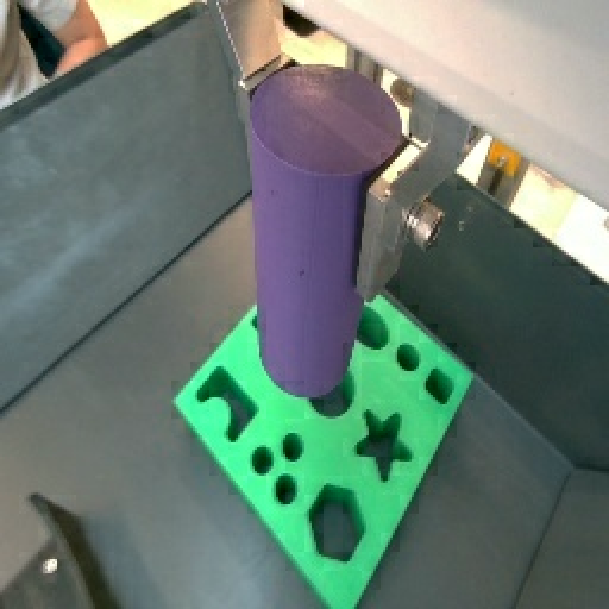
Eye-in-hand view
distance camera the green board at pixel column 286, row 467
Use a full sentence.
In camera coordinates, the green board at pixel column 286, row 467 has a depth of 358 mm.
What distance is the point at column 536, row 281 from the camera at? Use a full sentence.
The range from the camera to the point at column 536, row 281 is 358 mm.
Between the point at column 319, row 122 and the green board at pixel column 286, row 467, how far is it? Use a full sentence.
In the real scene, the green board at pixel column 286, row 467 and the point at column 319, row 122 are separated by 289 mm, point to point.
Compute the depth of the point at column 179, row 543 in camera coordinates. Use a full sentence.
In camera coordinates, the point at column 179, row 543 has a depth of 374 mm.
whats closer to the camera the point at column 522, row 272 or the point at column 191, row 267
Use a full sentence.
Between the point at column 191, row 267 and the point at column 522, row 272, the nearer to the camera turns out to be the point at column 522, row 272.
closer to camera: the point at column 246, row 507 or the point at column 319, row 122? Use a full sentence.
Looking at the point at column 246, row 507 and the point at column 319, row 122, what sits nearer the lens is the point at column 319, row 122.
